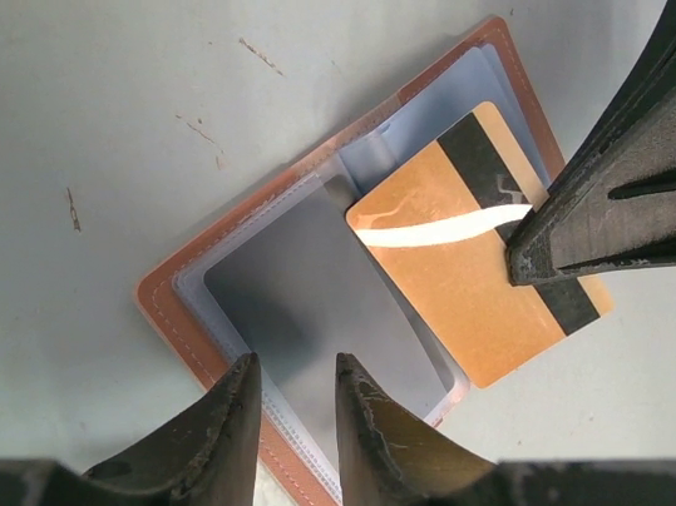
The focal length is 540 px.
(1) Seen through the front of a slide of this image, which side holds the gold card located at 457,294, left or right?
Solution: Right
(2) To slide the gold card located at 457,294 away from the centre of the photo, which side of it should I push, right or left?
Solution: Left
